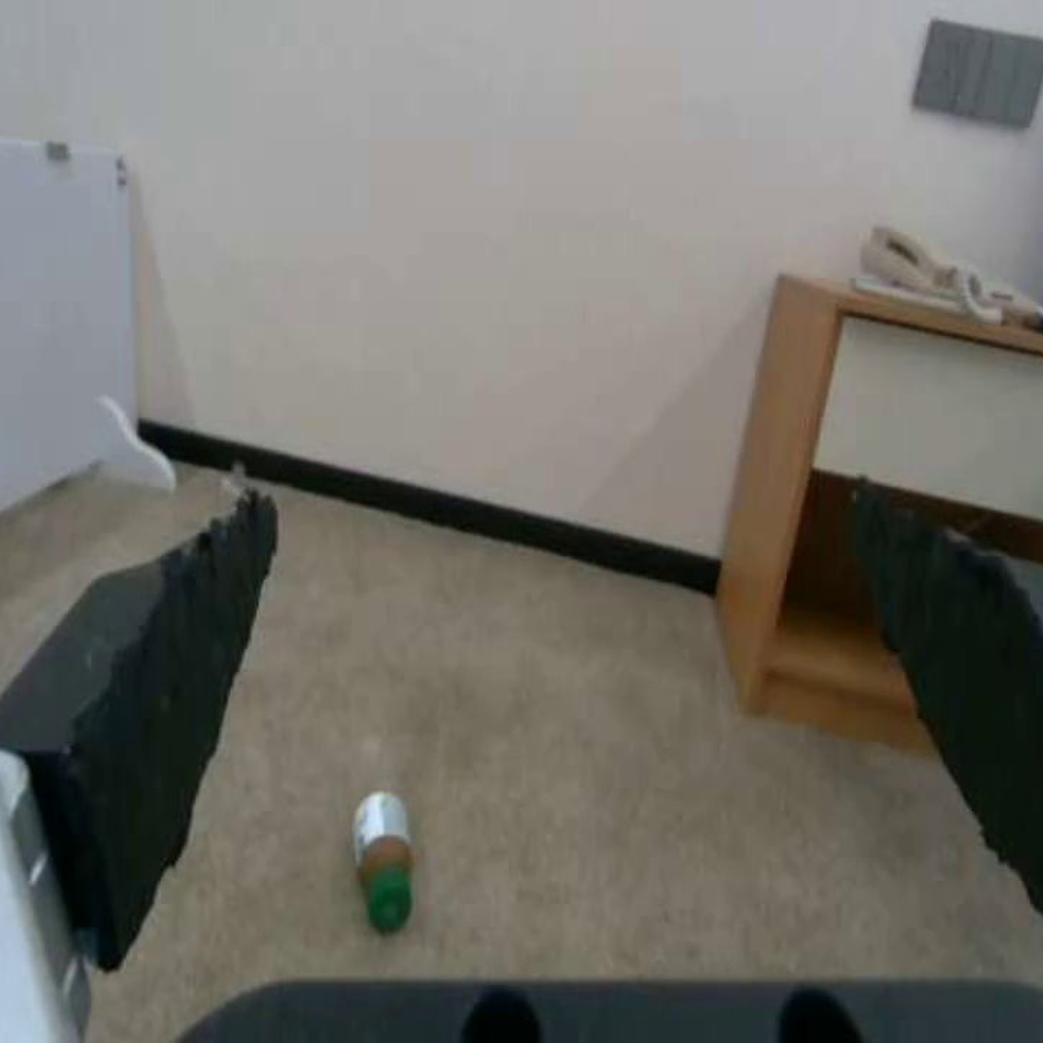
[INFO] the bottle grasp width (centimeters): 5.1
